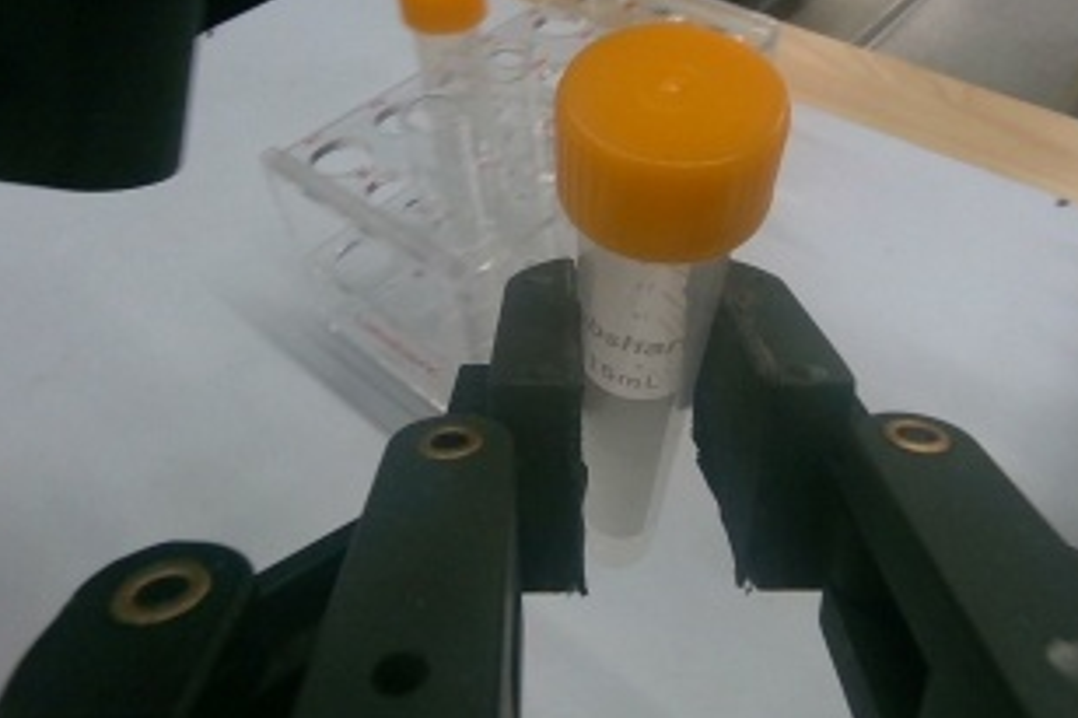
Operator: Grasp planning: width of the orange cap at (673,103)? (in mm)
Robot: 18 mm
